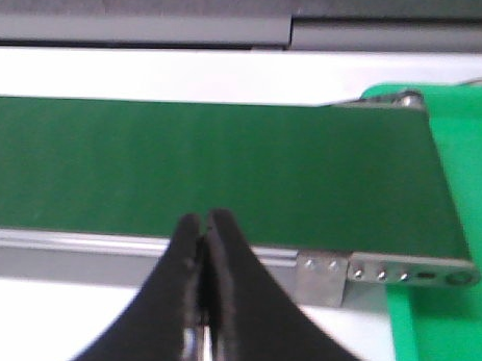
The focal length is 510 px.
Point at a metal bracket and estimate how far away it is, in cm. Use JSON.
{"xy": [321, 269], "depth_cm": 34.4}
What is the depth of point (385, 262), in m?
0.328
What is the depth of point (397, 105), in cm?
43.3
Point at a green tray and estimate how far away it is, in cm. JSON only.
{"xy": [478, 329], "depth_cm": 35.4}
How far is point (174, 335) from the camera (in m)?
0.069
